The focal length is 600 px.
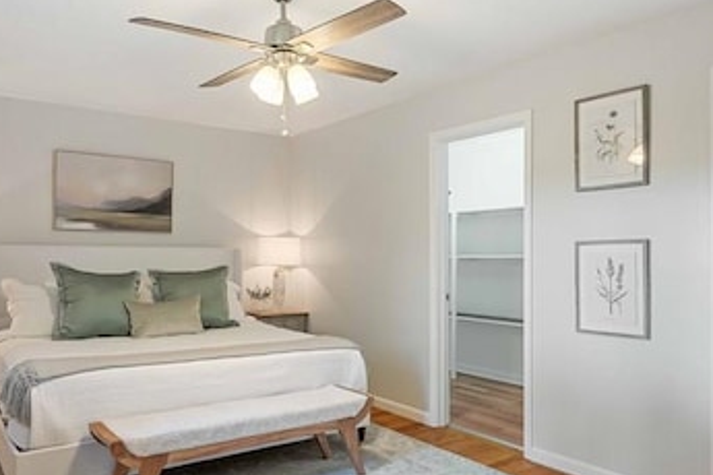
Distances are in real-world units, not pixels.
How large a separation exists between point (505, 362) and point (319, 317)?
6.11ft

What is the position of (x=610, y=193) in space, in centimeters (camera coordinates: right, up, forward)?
(134, 23, 313)

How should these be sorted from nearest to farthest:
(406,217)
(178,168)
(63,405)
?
(63,405) < (406,217) < (178,168)

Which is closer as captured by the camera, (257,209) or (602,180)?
(602,180)

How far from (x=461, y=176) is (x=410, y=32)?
2.99 metres

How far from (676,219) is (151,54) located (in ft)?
9.96

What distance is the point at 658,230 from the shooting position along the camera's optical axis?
2912mm

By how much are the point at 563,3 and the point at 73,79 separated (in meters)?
3.17

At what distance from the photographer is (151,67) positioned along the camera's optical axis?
3857mm

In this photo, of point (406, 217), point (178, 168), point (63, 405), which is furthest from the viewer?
point (178, 168)

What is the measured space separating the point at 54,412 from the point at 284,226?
332 cm

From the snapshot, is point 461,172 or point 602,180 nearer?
point 602,180

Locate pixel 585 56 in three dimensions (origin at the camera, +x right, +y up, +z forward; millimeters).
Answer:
(1246, 976, 3256)

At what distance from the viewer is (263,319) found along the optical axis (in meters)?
5.17

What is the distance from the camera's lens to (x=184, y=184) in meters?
5.25

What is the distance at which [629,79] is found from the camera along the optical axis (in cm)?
306

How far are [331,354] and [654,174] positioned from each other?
2011 millimetres

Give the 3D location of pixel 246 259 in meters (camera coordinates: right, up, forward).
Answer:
(-1.02, -0.21, 5.57)

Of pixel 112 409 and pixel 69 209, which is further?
pixel 69 209

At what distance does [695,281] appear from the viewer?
9.05ft

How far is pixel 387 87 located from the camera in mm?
4228

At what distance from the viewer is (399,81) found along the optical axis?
13.4ft

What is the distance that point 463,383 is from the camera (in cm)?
560
